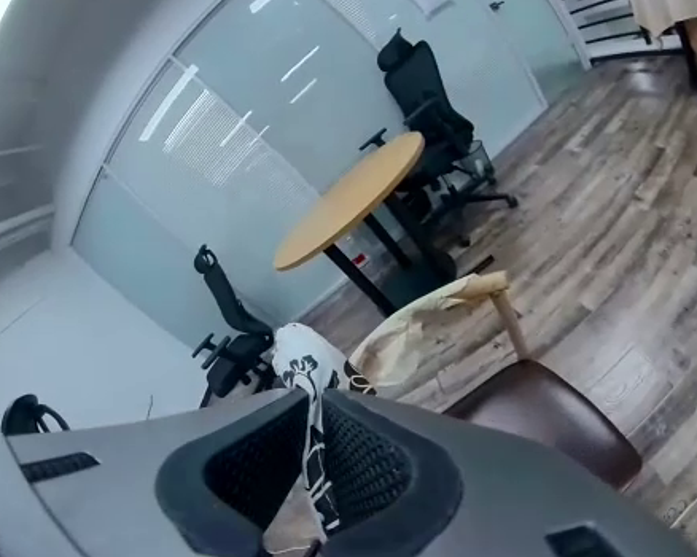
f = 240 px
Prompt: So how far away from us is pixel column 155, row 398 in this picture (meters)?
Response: About 1.858 m from the camera.

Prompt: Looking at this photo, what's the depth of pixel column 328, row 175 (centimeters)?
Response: Close to 174.8 cm.

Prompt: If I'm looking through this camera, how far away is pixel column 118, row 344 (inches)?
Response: About 70.4 in.

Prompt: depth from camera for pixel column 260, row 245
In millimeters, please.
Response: 1970 mm from the camera.

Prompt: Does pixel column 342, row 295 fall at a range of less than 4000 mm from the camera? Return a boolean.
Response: true

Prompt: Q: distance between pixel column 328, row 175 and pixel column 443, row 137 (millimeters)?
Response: It comes to 851 mm.

